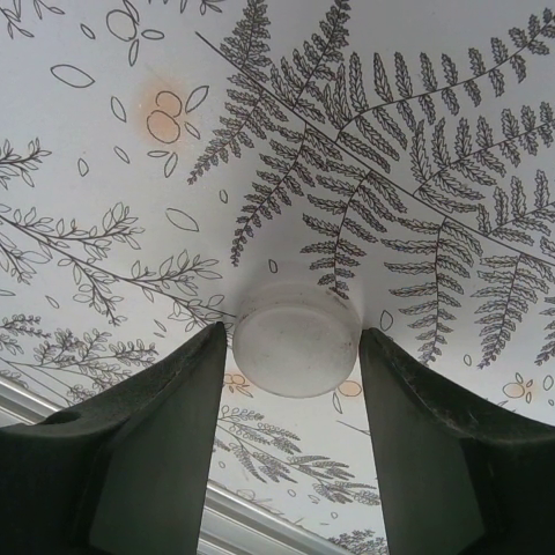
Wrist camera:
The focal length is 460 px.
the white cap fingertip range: 1.3 centimeters.
